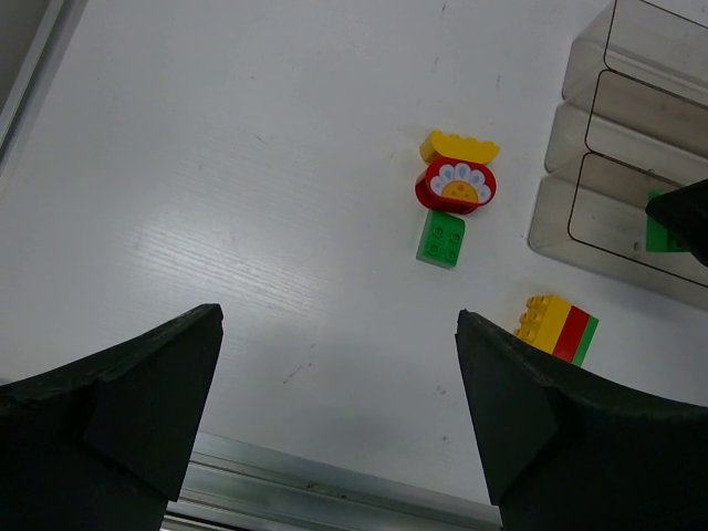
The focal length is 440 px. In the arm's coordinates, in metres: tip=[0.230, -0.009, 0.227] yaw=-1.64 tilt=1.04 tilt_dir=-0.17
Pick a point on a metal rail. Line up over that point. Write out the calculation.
Metal rail: pixel (332, 503)
Where the gripper would land: (302, 327)
Error right in the picture ≈ 0.029 m
Error up in the picture ≈ -0.145 m
Picture right, in the arm's axes = (cos(yaw), sin(yaw)) = (cos(-1.64), sin(-1.64)) = (-0.069, -0.998)
Picture up, in the arm's axes = (-sin(yaw), cos(yaw)) = (0.998, -0.069)
Move = error right × picture right + error up × picture up = 0.029 × (-0.069, -0.998) + (-0.145) × (0.998, -0.069) = (-0.147, -0.019) m
Goal = tip + move = (0.230, -0.009) + (-0.147, -0.019) = (0.083, -0.028) m
Length of the move = √((-0.147)² + (-0.019)²) = 0.148 m
Lined up already (within 0.02 m)? 0.148 ≥ 0.02, so no
